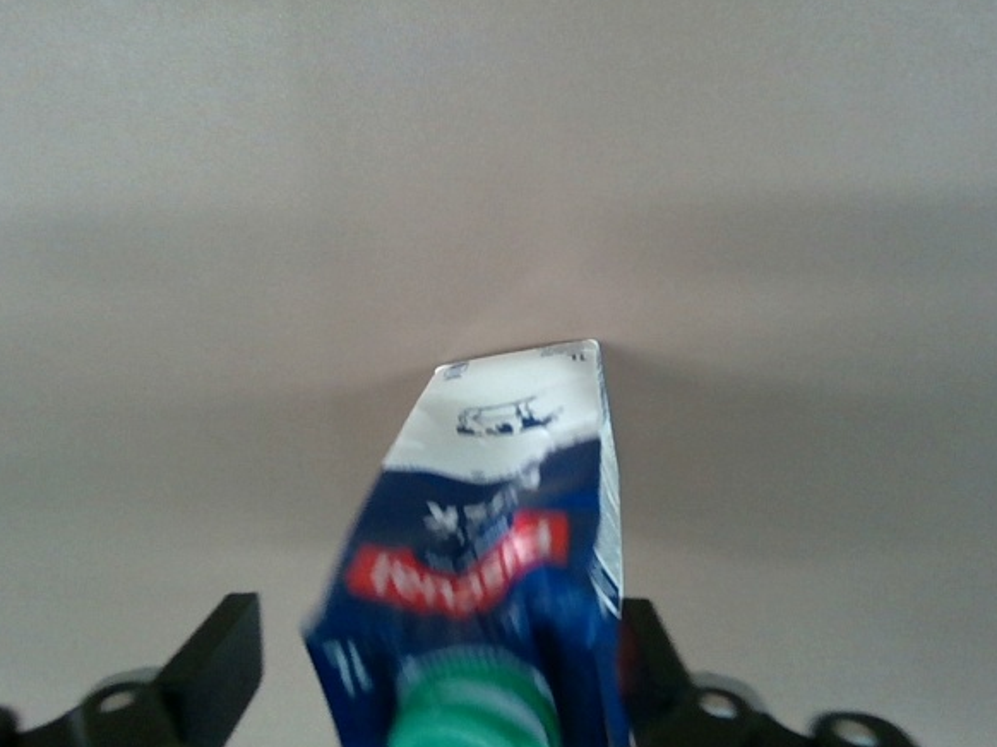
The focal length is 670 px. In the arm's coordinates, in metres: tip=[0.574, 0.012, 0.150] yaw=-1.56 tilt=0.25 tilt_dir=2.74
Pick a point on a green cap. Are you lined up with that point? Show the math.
Green cap: pixel (475, 725)
Spot straight below the gripper: (445, 619)
Error right in the picture ~ 0.011 m
Error up in the picture ~ 0.003 m
Picture right, in the arm's axes = (cos(yaw), sin(yaw)) = (cos(-1.56), sin(-1.56)) = (0.011, -1.000)
Picture up, in the arm's axes = (-sin(yaw), cos(yaw)) = (1.000, 0.011)
Move = error right * picture right + error up * picture up = 0.011 * (0.011, -1.000) + 0.003 * (1.000, 0.011) = (0.003, -0.011) m
New position = tip + move = (0.574, 0.012) + (0.003, -0.011) = (0.577, 0.001) m
Distance to move = sqrt(0.003**2 + (-0.011)**2) = 0.011 m
Lined up (within 0.02 m)? 0.011 < 0.02, so yes
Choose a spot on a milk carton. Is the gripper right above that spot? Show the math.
Milk carton: pixel (494, 562)
Spot straight below the gripper: (445, 619)
Error right in the picture ~ 0.012 m
Error up in the picture ~ 0.014 m
Picture right, in the arm's axes = (cos(yaw), sin(yaw)) = (cos(-1.56), sin(-1.56)) = (0.011, -1.000)
Picture up, in the arm's axes = (-sin(yaw), cos(yaw)) = (1.000, 0.011)
Move = error right * picture right + error up * picture up = 0.012 * (0.011, -1.000) + 0.014 * (1.000, 0.011) = (0.014, -0.012) m
New position = tip + move = (0.574, 0.012) + (0.014, -0.012) = (0.588, 0.000) m
Distance to move = sqrt(0.014**2 + (-0.012)**2) = 0.018 m
Lined up (within 0.02 m)? 0.018 < 0.02, so yes
